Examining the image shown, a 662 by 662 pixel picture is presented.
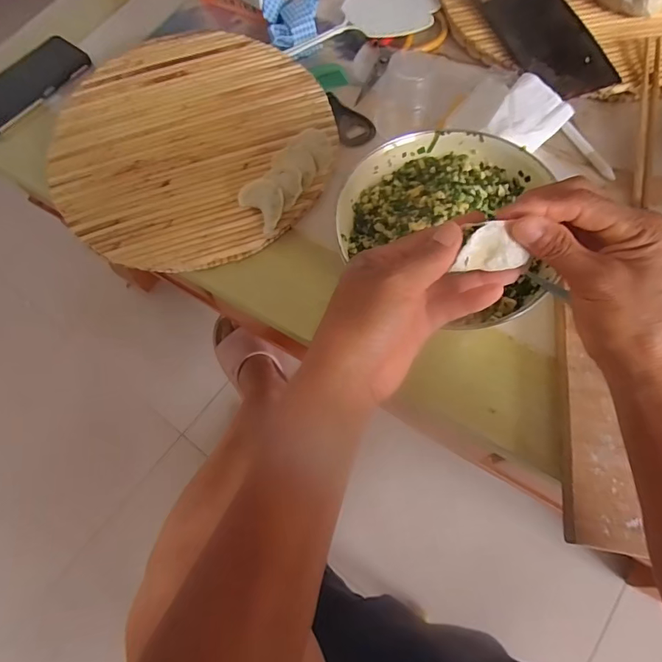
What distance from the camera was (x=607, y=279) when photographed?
0.237 m

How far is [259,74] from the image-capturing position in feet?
1.808

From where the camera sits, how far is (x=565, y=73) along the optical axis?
1.733 feet

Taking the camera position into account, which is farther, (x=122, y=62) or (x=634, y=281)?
(x=122, y=62)

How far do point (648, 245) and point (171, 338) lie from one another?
120.4 centimetres

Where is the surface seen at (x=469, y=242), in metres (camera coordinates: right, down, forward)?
(0.079, -0.051, 0.251)

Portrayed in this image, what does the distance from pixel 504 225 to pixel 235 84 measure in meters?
0.442

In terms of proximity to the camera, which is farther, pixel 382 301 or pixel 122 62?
pixel 122 62

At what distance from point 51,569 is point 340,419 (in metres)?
1.338

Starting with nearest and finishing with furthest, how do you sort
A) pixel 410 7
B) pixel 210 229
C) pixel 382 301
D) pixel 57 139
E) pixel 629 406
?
pixel 382 301 → pixel 629 406 → pixel 210 229 → pixel 57 139 → pixel 410 7

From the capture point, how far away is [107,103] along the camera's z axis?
0.544 metres

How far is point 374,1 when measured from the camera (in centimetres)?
60.8

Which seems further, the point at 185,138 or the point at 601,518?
the point at 185,138

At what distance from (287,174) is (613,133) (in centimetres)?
38.3

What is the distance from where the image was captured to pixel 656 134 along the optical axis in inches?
19.90

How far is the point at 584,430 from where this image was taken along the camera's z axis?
0.366 m

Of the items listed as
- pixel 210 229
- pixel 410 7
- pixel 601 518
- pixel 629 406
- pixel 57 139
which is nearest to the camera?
pixel 629 406

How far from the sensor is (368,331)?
22.7 centimetres

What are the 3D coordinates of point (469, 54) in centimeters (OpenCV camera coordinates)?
(17.9, -35.8, 57.1)

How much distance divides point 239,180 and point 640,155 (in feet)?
1.470

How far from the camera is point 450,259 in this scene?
24.9cm

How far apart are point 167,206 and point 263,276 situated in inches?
5.18

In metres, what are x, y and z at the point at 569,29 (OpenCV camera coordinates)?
(0.297, -0.376, 0.549)
